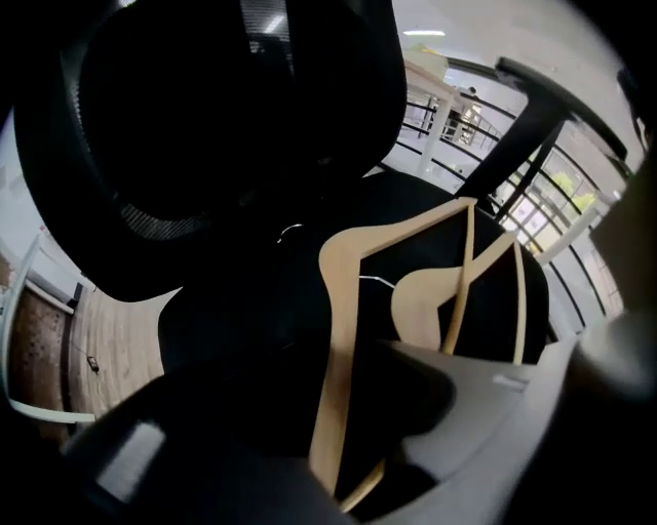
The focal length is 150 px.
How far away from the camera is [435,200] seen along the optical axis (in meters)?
0.227

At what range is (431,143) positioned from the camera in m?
0.673

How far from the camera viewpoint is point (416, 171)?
2.837ft
